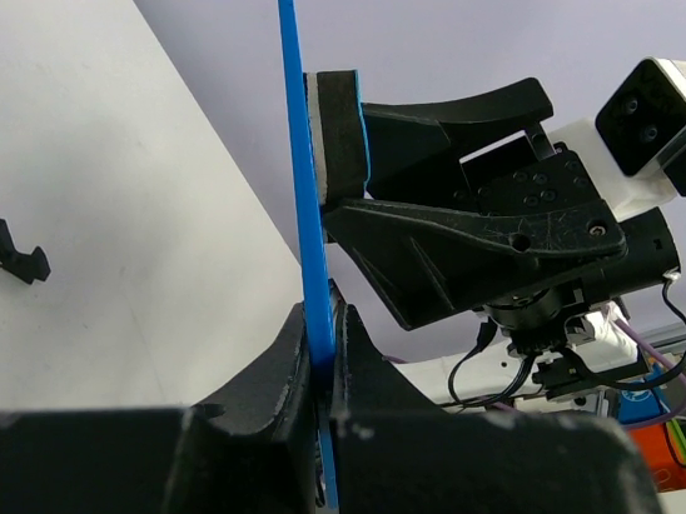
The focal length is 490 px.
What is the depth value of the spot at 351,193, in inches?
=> 7.3
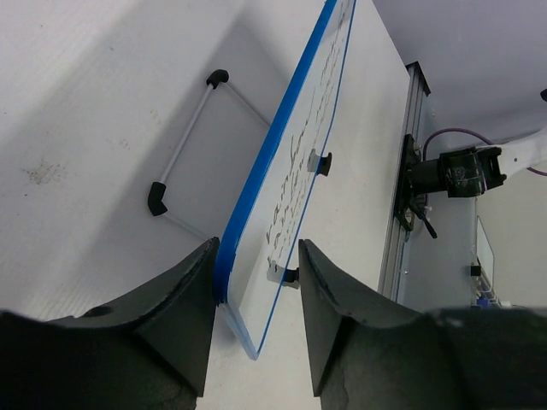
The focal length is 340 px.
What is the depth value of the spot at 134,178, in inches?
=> 9.9
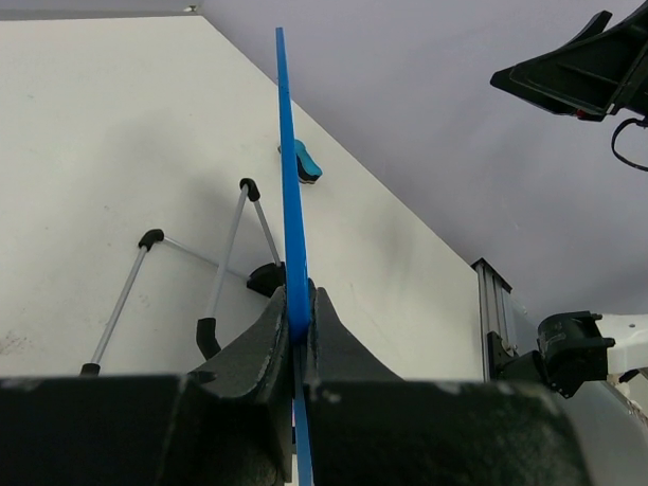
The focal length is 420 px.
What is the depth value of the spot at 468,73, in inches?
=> 27.9
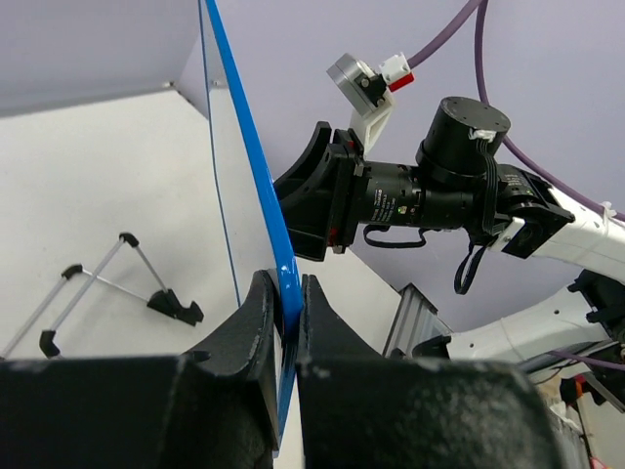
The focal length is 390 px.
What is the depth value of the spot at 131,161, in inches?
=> 25.9
